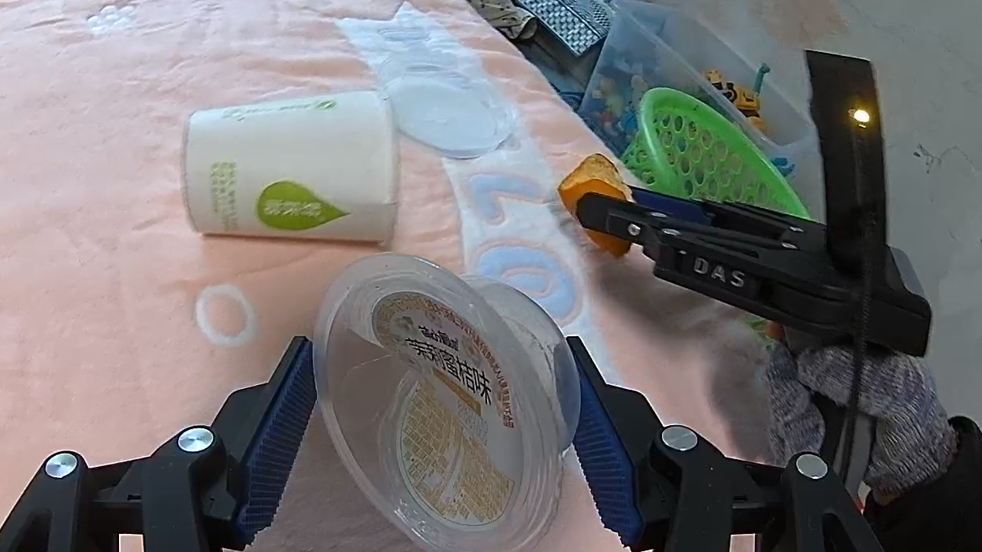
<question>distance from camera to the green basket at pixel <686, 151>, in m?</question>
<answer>I'd say 0.469m.</answer>
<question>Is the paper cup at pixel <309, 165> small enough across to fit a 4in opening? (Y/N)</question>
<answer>Y</answer>
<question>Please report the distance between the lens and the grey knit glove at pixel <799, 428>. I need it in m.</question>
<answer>Roughly 0.155m from the viewpoint.</answer>
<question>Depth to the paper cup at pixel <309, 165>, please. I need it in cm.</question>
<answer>Close to 17.8cm.</answer>
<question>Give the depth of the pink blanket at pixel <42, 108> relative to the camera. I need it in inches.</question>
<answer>Estimated at 8.5in.</answer>
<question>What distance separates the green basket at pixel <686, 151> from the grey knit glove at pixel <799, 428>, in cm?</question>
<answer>approx 37.2cm</answer>
